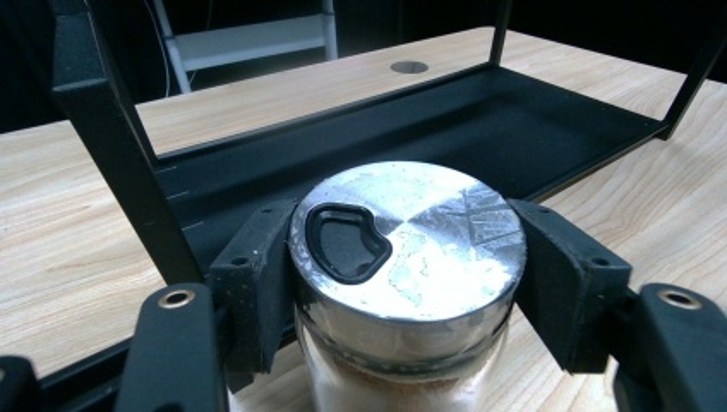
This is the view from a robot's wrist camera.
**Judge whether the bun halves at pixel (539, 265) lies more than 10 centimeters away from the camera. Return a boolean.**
I can't tell, because I don't see any bun halves.

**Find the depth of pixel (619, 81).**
Pixel (619, 81) sits about 42.1 centimeters away.

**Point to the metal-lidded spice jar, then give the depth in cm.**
(403, 258), 6.9 centimeters

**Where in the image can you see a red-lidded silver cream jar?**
I don't see a red-lidded silver cream jar.

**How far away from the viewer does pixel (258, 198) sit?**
It's 21.4 centimeters away.

